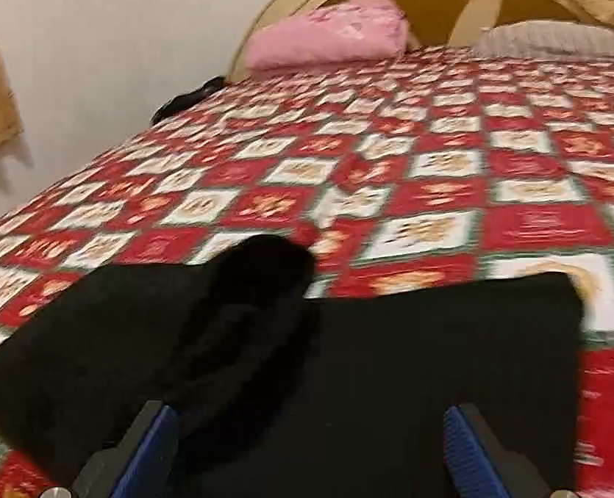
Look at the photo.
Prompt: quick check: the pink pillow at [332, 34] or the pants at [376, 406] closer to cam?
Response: the pants

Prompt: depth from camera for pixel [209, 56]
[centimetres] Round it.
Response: 207 centimetres

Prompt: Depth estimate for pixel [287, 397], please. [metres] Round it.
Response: 0.19 metres

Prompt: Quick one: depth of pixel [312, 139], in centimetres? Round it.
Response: 66 centimetres

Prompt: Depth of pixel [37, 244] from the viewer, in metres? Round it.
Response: 0.55 metres

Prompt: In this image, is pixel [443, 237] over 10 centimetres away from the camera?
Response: yes

